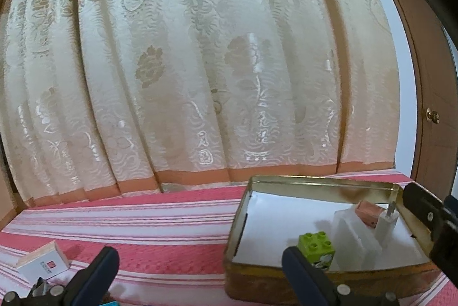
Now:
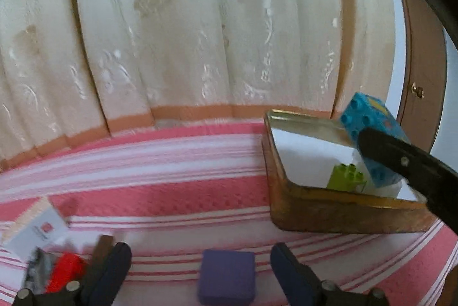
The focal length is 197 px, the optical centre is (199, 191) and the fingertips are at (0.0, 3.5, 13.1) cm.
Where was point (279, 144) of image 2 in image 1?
[257, 210]
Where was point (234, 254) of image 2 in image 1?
out of view
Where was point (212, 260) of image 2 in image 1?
out of view
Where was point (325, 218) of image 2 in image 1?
[271, 292]
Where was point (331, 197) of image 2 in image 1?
[269, 274]
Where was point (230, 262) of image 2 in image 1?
out of view
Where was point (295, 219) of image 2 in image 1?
[240, 290]
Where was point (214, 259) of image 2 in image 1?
out of view
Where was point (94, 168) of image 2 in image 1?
[98, 222]
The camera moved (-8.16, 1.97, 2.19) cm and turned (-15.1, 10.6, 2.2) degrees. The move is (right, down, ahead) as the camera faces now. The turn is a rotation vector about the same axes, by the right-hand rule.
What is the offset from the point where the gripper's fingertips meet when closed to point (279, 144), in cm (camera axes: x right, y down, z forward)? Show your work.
Same point in image 1: (257, 210)
Lens distortion: too large to triangulate
Estimated depth: about 29.1 cm
Right of the camera: about 12.8 cm
Down from the camera: about -7.6 cm
From the fingertips = (right, down, depth) - fingertips = (12.8, -7.6, 29.1) - (0.0, 3.5, 13.1) = (12.8, -11.1, 16.0) cm
Between the fingers? no
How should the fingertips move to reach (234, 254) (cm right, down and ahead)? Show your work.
Same point in image 1: out of view, so can't triangulate
Estimated depth: about 14.5 cm
Right of the camera: about 2.7 cm
Down from the camera: about 4.9 cm
From the fingertips = (right, down, depth) - fingertips = (2.7, 4.9, 14.5) - (0.0, 3.5, 13.1) = (2.7, 1.4, 1.4) cm
Between the fingers? maybe
